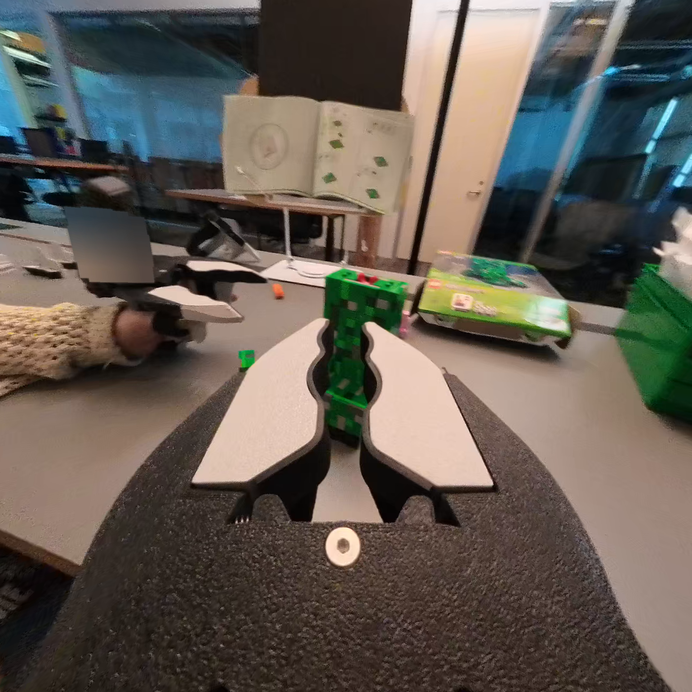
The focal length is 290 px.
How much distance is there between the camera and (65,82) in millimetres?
4075

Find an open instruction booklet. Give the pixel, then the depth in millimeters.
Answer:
(318, 150), 579 millimeters

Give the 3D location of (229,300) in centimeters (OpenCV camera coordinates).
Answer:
(-15.2, -5.9, 37.7)

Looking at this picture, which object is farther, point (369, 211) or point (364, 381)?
point (369, 211)

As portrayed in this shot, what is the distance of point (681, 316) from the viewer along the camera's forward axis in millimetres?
338

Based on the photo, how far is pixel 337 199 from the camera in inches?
23.80

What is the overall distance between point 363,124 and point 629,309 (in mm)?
596

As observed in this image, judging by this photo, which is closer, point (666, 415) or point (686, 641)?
point (686, 641)

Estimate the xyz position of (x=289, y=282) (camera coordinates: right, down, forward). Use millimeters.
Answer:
(-127, -144, 656)

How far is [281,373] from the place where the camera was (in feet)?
0.308

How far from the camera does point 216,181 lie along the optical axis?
4.317m

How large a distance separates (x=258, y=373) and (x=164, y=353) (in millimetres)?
354

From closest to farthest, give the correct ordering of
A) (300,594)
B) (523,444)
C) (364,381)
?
(300,594)
(523,444)
(364,381)

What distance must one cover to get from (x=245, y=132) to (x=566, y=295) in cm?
328.8

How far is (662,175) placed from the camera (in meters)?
3.150

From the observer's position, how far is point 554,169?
3.169 m

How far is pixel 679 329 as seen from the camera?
33.5 cm

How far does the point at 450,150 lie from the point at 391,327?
13.036 feet
